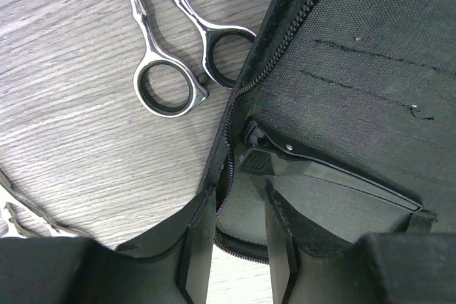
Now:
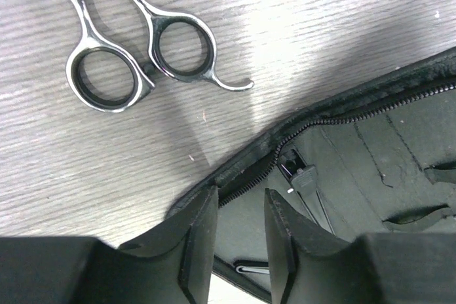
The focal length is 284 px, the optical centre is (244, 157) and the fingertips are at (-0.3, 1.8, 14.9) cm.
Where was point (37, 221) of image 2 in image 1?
[122, 209]
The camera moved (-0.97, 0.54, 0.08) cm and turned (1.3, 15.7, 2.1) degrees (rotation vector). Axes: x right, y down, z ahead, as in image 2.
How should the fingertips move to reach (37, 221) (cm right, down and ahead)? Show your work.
In image 1: (122, 209)
Lens distortion: small, but the parallax is too slight for a reliable depth
Estimated depth: about 13.4 cm
Right of the camera: about -9.9 cm
Down from the camera: about 3.1 cm
Offset = (right, down, depth) - fingertips = (-9.9, 3.1, 13.4) - (-0.3, 1.8, 14.9) = (-9.6, 1.3, -1.5) cm
If I closed now, would that point be between the fingertips? no
